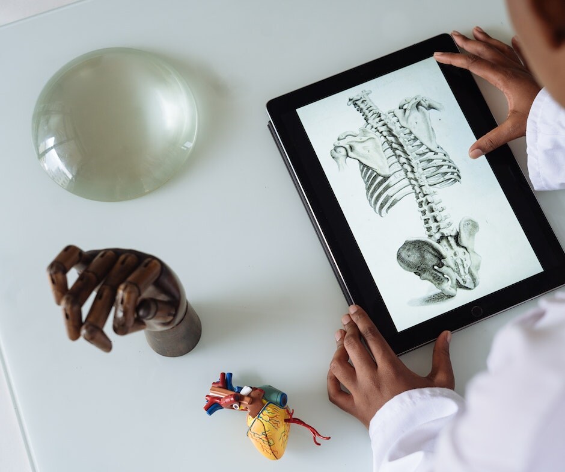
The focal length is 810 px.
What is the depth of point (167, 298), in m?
0.751
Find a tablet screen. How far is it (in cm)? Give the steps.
Position in the image: (416, 192)
Edge pixels: (359, 86), (476, 298)
Apparent size = sqrt((476 - 359)^2 + (298 - 86)^2) = 242 px
Real size: about 26.9 cm
Distance from the camera = focal length * real size / apparent size = 810 * 26.9 / 242 = 90.0 cm
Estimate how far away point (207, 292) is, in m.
0.886
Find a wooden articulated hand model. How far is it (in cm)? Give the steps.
Position in the image: (127, 296)
Edge pixels: (48, 267), (201, 330)
Apparent size = sqrt((201 - 48)^2 + (330 - 267)^2) = 165 px
Real size: about 14.7 cm
Distance from the camera = focal length * real size / apparent size = 810 * 14.7 / 165 = 72.2 cm
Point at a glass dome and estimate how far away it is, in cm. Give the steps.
Position in the image: (113, 124)
Edge pixels: (35, 150), (193, 99)
Apparent size = sqrt((193 - 35)^2 + (150 - 99)^2) = 166 px
Real size: about 18.0 cm
Distance from the camera = focal length * real size / apparent size = 810 * 18.0 / 166 = 87.8 cm
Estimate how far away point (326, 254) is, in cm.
89.2
